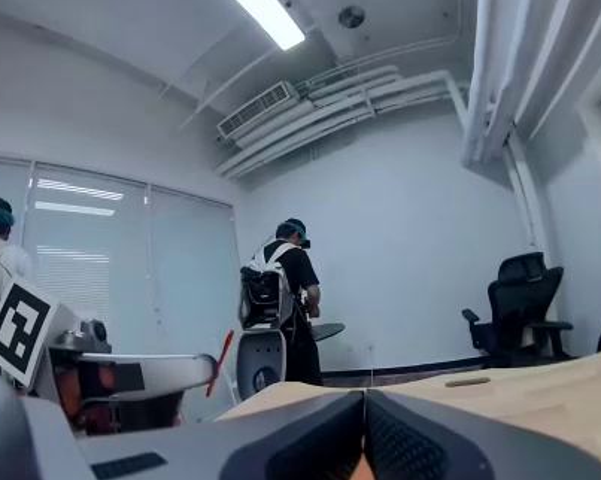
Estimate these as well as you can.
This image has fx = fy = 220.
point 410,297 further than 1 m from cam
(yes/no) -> Yes.
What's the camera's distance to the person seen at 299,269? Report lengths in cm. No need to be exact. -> 139 cm.
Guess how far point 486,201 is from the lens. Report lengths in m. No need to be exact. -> 1.60 m.
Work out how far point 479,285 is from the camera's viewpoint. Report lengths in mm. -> 1531 mm.
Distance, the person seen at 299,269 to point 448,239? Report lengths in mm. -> 1396 mm.
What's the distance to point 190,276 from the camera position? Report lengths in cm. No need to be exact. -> 228 cm.
